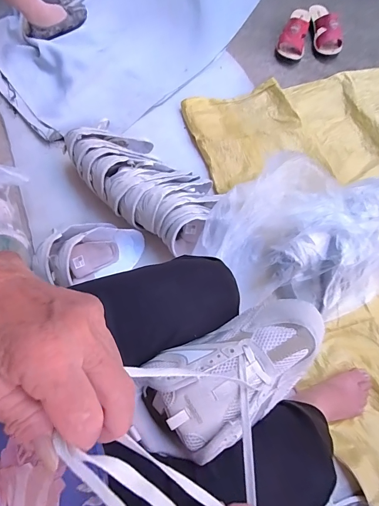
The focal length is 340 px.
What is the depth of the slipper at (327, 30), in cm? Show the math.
Edge pixels: (323, 6), (329, 56)
Actual size parallel to the image plane ≈ 16.7 cm
Size in pixels = √((329 − 323)² + (56 − 6)²) = 50 px
Depth = focal length × actual size ÷ size in pixels = 340 × 16.7 ÷ 50 = 113.6 cm
